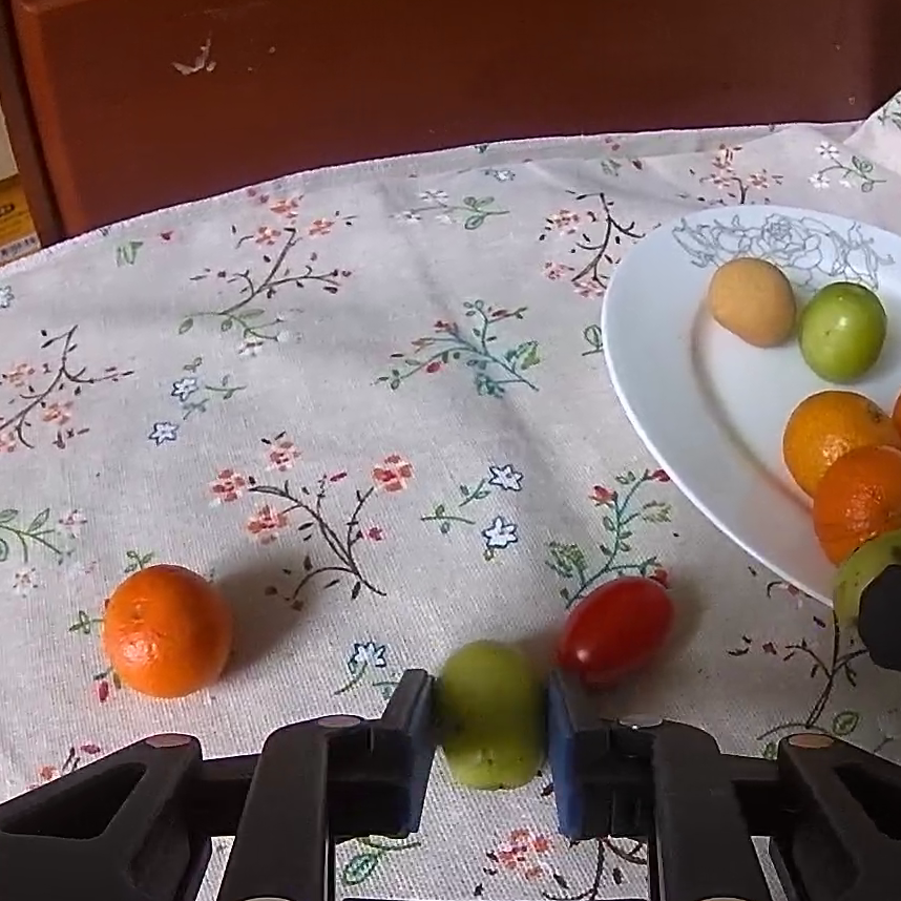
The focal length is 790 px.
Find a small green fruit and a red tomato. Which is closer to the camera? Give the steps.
Small green fruit: at (485, 688), depth ≈ 14.5 cm
Red tomato: at (616, 630), depth ≈ 16.9 cm
Comparison: 14.5 < 16.9
Answer: small green fruit
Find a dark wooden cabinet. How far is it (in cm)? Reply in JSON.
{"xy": [474, 15], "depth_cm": 25.8}
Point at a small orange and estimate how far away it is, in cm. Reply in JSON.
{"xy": [167, 630], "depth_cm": 15.4}
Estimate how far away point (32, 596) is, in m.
0.180
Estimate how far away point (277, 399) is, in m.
0.228
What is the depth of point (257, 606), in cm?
18.6
